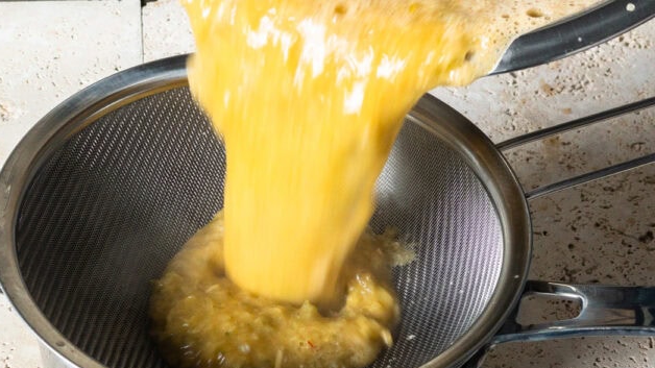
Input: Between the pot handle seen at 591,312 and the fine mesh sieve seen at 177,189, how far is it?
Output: about 218 mm
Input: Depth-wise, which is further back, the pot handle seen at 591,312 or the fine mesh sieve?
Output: the fine mesh sieve
